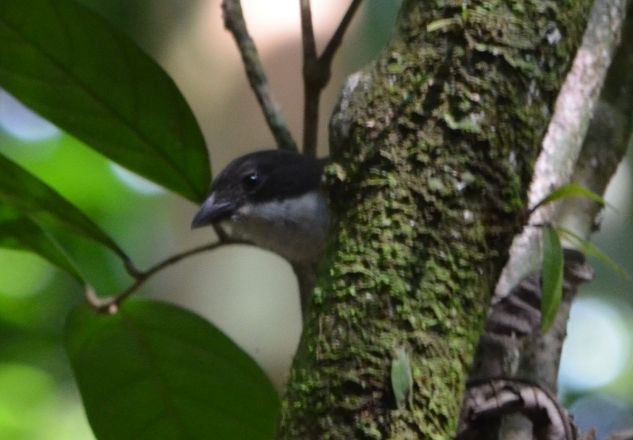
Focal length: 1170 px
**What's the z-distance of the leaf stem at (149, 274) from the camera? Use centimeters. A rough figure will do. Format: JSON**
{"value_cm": 34}

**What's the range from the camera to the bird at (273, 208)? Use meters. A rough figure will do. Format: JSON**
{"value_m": 0.41}

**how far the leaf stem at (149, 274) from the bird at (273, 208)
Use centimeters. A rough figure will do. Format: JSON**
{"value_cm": 8}

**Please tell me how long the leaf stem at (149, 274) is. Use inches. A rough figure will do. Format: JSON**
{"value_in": 2}

